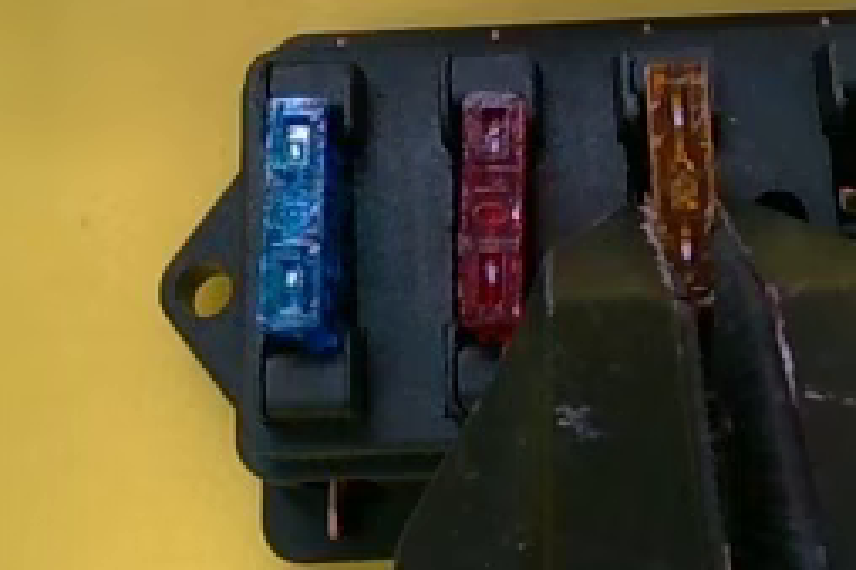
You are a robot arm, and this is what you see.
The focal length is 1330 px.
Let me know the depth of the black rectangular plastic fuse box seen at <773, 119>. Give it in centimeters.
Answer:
Around 11.7 centimeters.
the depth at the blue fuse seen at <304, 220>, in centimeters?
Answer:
I'd say 10.8 centimeters.
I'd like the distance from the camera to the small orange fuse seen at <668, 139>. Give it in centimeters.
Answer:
Close to 10.9 centimeters.
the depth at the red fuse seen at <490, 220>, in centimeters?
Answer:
It's about 11.0 centimeters away.
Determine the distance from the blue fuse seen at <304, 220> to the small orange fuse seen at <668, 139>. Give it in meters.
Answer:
The distance is about 0.030 meters.
